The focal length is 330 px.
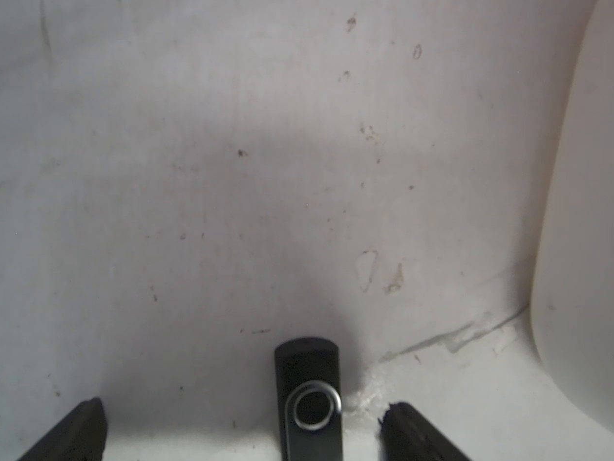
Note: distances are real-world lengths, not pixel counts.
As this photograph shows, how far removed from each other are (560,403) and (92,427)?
0.503 ft

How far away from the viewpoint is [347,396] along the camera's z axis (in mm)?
111

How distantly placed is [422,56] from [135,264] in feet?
0.328

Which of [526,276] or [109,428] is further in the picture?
[526,276]

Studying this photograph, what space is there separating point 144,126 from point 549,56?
121mm

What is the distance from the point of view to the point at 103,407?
8.9 centimetres

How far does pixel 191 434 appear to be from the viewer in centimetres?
9.8

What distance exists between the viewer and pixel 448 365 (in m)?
0.119

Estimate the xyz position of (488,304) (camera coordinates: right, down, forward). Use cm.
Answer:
(5.8, 2.3, 12.0)

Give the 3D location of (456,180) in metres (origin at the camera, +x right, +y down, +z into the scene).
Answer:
(0.044, -0.014, 0.111)

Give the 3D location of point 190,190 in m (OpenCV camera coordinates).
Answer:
(-0.034, -0.011, 0.090)

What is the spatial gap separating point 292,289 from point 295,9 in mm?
74

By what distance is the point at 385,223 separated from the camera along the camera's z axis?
0.350 ft

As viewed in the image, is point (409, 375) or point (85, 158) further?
point (409, 375)

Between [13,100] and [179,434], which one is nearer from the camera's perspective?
[13,100]

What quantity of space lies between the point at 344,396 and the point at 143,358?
0.065 m

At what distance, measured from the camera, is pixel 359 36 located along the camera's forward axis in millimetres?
97

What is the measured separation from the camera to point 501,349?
4.87 inches

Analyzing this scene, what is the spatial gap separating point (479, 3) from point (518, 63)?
20 mm

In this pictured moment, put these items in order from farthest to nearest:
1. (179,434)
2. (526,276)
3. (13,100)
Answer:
(526,276), (179,434), (13,100)

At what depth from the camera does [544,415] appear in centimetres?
13.1

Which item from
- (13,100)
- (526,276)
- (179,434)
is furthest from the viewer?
(526,276)

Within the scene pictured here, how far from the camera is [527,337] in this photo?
0.126 metres
